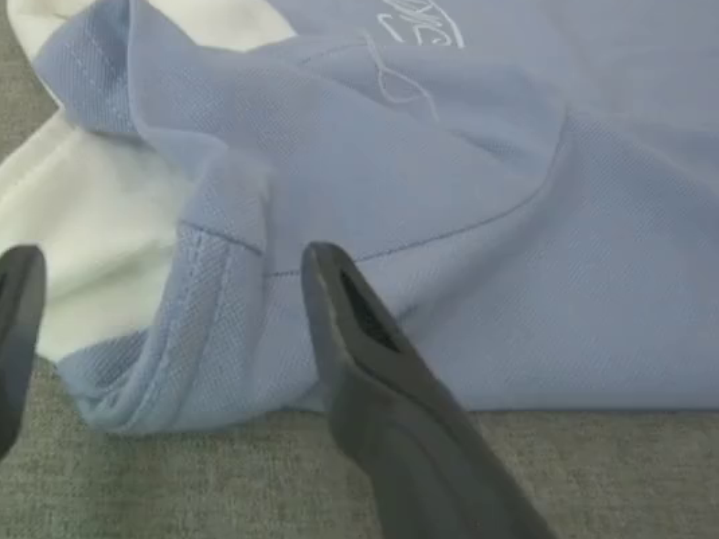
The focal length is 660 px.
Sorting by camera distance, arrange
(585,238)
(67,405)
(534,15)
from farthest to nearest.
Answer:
(534,15) → (585,238) → (67,405)

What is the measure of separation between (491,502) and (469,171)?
123 mm

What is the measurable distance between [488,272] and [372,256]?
3.2 cm

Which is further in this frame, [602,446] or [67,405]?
[602,446]

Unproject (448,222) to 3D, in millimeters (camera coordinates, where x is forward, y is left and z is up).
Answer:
(172, -21, 12)

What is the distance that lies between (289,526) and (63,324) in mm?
63

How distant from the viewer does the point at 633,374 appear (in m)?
0.175

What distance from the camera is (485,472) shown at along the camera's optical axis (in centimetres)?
7.5

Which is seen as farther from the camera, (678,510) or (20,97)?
(20,97)

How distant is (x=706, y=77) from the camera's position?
27.9 cm

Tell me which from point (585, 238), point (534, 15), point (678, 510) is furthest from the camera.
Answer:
point (534, 15)

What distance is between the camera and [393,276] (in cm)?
15.9

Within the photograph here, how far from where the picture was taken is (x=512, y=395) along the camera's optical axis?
0.165 meters

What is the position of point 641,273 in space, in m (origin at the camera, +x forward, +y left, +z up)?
(0.192, -0.071, 0.000)

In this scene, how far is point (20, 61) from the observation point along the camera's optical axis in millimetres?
214

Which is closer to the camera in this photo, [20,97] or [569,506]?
[569,506]

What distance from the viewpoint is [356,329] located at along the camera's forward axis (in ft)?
0.299

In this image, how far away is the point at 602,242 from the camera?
194 millimetres

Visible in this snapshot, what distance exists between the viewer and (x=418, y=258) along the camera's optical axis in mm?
164

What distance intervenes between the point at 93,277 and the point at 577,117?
155mm

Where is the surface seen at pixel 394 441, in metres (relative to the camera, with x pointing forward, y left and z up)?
(0.080, -0.003, -0.019)

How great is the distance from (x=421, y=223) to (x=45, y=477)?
0.103 metres

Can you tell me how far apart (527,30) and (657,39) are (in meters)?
0.057
